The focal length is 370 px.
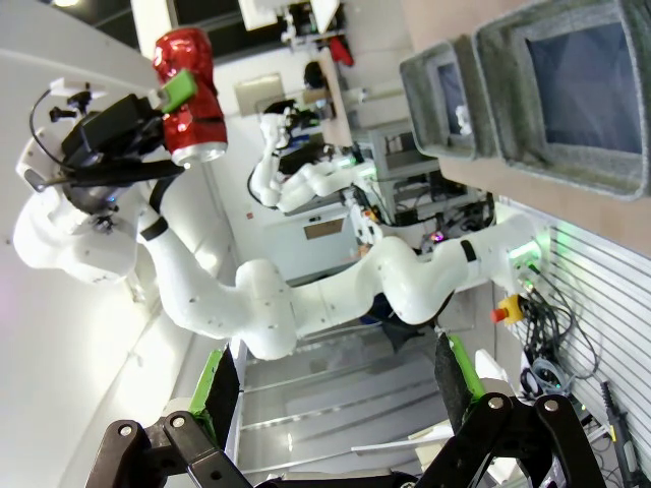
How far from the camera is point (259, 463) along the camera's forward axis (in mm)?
3479

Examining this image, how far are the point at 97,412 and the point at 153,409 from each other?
67.1 centimetres

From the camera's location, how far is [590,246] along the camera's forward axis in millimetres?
605

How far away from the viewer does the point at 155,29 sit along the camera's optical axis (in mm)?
4672

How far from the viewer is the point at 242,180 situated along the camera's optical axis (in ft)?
18.632

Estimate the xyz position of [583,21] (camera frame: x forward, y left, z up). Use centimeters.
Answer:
(30.4, -31.5, 28.0)

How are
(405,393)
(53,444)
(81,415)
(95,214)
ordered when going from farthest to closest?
(405,393)
(81,415)
(53,444)
(95,214)

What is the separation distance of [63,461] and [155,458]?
2031 mm

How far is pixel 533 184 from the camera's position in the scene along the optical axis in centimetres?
56.1

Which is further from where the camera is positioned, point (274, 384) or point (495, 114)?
point (274, 384)

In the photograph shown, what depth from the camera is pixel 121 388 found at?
6.861ft

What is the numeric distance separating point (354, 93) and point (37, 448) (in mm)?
2570

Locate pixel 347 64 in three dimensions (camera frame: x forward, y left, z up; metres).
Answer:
(4.369, -0.312, 2.421)

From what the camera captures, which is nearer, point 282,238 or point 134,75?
point 134,75

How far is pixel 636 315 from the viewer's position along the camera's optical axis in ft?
1.635

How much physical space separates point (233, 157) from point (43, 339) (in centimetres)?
453.2

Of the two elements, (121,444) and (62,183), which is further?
(62,183)

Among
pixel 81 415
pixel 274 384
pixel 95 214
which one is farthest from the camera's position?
pixel 274 384

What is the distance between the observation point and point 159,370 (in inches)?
104.49

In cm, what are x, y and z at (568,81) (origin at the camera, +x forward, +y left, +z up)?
(38.4, -32.8, 22.9)

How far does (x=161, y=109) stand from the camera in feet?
0.923

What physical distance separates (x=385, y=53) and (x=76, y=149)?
354.6 centimetres

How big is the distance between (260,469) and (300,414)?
2.672 feet
